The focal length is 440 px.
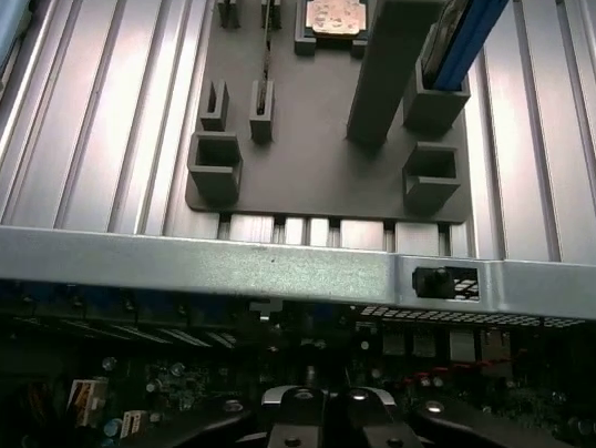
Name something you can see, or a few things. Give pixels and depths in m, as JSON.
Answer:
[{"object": "grey holder", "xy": [319, 159], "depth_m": 0.336}]

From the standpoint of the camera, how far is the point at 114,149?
33.8 centimetres

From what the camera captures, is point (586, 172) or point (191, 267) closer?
point (191, 267)

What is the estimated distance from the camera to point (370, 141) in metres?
0.341

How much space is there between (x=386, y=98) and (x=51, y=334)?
244mm

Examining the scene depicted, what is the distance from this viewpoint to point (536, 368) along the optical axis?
266mm

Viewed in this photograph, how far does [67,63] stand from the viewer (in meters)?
0.365

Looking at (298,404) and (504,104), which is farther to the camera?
(504,104)

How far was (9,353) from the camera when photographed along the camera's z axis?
0.645 feet

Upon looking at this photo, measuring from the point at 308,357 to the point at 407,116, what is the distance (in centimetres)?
19.4

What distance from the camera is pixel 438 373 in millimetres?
259

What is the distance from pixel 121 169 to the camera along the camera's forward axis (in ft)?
1.088

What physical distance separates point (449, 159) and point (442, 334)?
0.392 ft

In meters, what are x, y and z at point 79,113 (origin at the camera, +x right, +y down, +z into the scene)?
(-0.176, -0.089, 0.347)

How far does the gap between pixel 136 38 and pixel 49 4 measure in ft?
0.297

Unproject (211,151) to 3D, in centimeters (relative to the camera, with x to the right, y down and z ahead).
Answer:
(-6.1, -5.1, 30.6)

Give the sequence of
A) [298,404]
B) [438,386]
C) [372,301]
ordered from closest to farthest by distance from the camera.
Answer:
[298,404] < [372,301] < [438,386]

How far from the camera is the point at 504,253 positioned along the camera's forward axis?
317 millimetres
